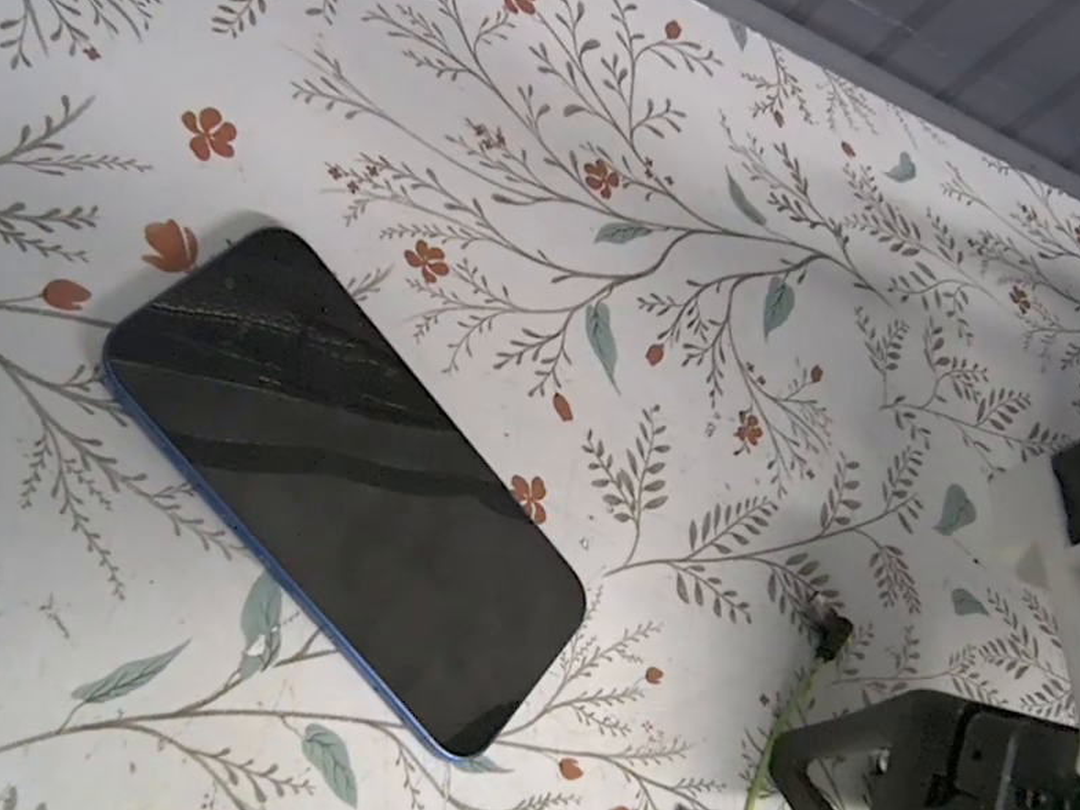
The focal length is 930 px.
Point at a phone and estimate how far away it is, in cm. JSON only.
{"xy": [252, 367], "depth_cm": 25.8}
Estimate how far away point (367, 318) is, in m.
0.281
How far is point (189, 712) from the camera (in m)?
0.236
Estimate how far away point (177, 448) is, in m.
0.242
